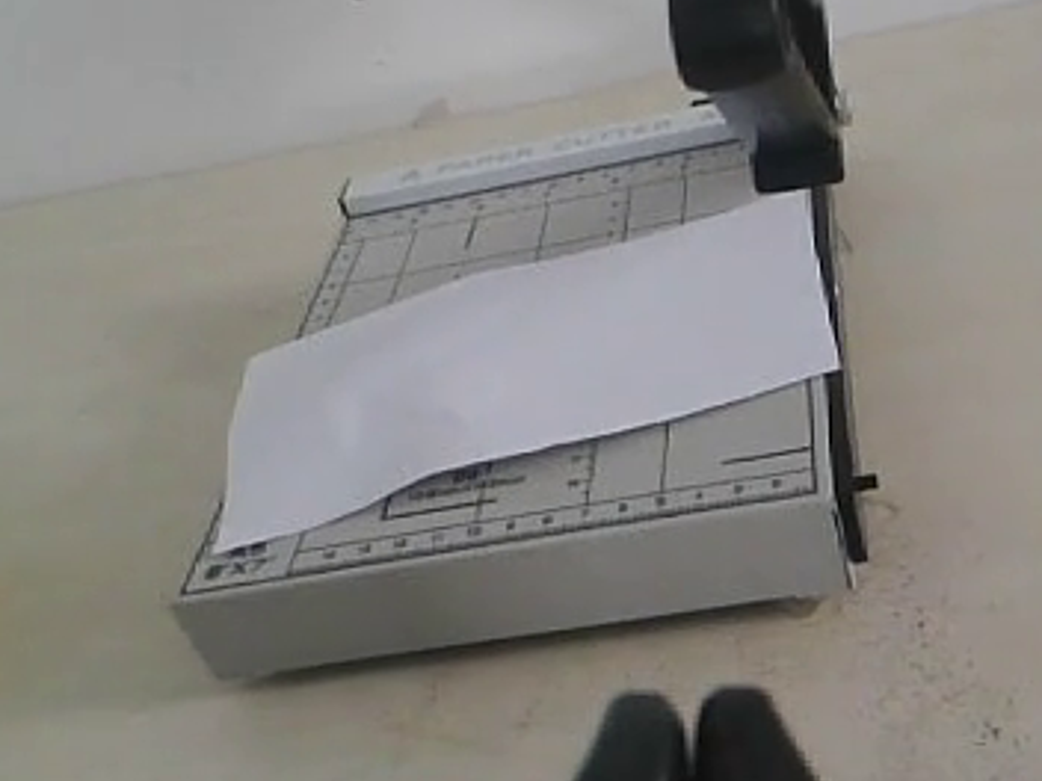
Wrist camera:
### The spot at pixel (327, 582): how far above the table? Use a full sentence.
Relative to the table, the height of the spot at pixel (327, 582) is 3.6 centimetres.

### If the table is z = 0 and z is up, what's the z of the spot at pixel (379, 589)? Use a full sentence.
Relative to the table, the height of the spot at pixel (379, 589) is 3.1 centimetres.

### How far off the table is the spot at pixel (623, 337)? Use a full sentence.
Measured up from the table, the spot at pixel (623, 337) is at 4.0 centimetres.

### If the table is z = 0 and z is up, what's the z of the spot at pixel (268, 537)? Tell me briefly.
The spot at pixel (268, 537) is 3.8 centimetres above the table.

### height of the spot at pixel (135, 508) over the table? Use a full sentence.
Measured up from the table, the spot at pixel (135, 508) is at 0.0 centimetres.

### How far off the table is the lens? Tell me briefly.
The lens's height over the table is 26.7 centimetres.

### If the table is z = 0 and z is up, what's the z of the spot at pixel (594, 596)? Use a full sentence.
Measured up from the table, the spot at pixel (594, 596) is at 1.7 centimetres.

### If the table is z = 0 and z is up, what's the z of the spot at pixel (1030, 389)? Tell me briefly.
The spot at pixel (1030, 389) is 0.0 centimetres above the table.

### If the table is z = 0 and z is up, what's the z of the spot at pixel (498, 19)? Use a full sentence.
Relative to the table, the height of the spot at pixel (498, 19) is 4.2 centimetres.

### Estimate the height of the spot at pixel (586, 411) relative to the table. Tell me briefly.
The spot at pixel (586, 411) is 4.1 centimetres above the table.

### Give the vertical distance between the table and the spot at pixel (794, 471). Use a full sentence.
Measured up from the table, the spot at pixel (794, 471) is at 3.8 centimetres.

